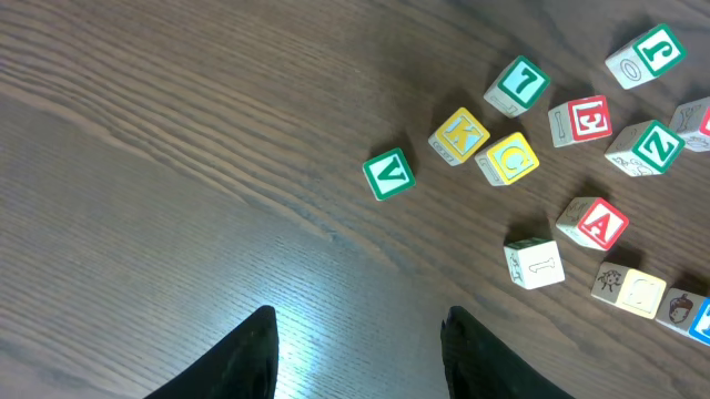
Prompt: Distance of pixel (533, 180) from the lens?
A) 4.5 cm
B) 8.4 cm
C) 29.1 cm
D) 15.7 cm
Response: C

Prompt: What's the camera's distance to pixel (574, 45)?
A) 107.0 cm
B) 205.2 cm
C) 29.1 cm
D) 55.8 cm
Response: C

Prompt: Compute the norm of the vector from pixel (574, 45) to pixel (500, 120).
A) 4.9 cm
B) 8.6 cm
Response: B

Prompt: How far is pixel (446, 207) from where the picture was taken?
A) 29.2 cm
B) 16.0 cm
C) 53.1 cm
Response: A

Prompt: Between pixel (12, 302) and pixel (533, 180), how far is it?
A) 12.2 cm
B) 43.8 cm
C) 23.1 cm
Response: B

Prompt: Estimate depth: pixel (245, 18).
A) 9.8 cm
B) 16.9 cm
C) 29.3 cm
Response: C

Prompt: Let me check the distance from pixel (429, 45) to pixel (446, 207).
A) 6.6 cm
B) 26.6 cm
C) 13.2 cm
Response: C

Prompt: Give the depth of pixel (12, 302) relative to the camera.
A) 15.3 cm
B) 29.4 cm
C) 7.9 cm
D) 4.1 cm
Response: B

